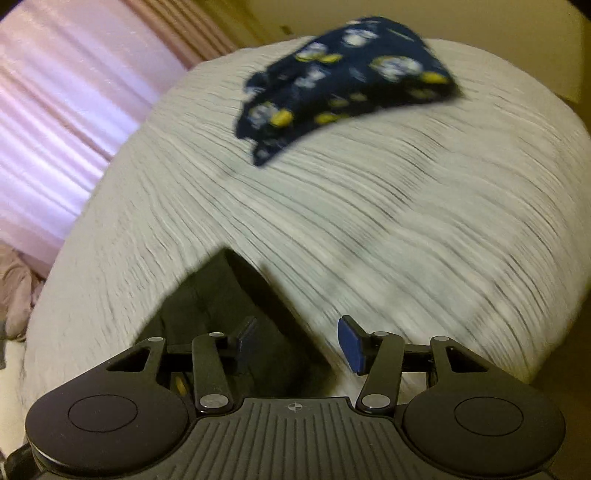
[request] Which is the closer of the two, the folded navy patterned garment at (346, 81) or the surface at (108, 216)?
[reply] the folded navy patterned garment at (346, 81)
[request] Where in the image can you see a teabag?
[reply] no teabag in view
